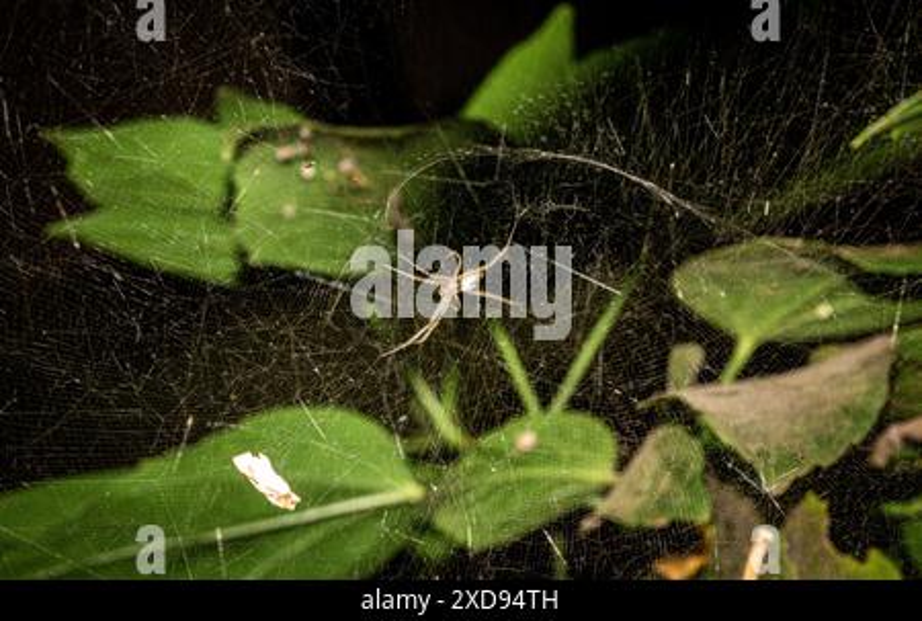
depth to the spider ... 29.8 cm
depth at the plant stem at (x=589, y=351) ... 29.7 cm
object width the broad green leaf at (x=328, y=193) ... 4.1 cm
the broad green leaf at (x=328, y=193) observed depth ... 29.8 cm
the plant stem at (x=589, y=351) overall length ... 4.2 cm
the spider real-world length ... 4.6 cm
